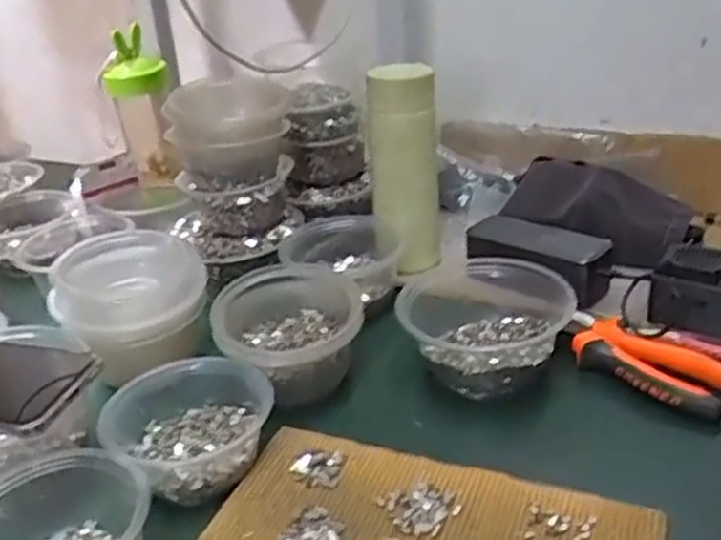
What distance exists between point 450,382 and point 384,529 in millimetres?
149

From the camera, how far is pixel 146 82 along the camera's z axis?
2.894 ft

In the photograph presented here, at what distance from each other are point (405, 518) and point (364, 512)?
0.03 m

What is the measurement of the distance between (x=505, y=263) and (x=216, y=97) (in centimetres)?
30.3

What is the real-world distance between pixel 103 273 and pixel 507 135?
443 mm

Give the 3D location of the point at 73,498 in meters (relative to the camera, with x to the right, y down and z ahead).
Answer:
(-0.192, 0.153, 0.512)

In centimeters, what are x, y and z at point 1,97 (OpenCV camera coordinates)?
(-58.1, -27.9, 124.0)

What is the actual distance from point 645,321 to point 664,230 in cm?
11.2

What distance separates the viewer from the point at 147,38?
0.89 metres

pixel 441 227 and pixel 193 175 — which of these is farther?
pixel 441 227

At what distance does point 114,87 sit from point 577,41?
0.53m

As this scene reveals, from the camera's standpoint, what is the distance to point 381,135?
0.70 m

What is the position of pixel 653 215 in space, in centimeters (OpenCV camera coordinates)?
(26.8, -5.0, 69.4)

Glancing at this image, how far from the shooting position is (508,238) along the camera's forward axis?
688 millimetres

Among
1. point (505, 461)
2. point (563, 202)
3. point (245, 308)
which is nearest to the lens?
point (505, 461)

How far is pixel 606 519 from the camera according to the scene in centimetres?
45.3

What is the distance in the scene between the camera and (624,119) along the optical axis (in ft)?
3.35

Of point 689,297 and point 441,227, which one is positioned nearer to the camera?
point 689,297

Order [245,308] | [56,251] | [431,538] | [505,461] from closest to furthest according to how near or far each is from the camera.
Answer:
[431,538], [505,461], [245,308], [56,251]

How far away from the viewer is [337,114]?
0.79m

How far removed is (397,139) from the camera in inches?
27.67

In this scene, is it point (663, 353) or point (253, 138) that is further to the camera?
point (253, 138)

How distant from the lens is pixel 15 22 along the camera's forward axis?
1.14 meters
